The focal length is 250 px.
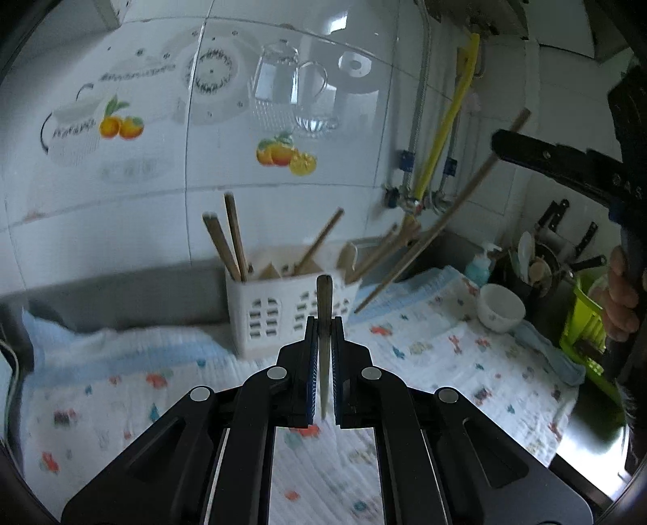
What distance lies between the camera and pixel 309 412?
7.0 centimetres

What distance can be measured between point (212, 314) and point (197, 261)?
92 millimetres

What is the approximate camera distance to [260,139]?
12.21 inches

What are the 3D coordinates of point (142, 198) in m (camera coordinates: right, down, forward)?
(-0.240, -0.083, 0.255)

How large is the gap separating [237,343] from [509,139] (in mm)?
368

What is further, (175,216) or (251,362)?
(251,362)

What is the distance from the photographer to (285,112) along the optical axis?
307mm

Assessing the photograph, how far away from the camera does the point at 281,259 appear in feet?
1.139

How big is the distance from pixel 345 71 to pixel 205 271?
384 mm

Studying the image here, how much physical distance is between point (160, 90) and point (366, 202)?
15.77 inches

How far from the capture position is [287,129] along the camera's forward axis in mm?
323

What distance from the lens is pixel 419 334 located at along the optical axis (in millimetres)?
427

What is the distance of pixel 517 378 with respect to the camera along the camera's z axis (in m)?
0.325

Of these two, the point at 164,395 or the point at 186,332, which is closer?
the point at 164,395

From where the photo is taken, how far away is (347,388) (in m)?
0.075

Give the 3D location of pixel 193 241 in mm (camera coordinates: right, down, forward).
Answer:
(-192, -29, 325)

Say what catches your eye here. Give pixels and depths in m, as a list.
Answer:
- caddy (291, 311): 0.318 m

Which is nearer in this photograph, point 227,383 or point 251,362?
point 227,383
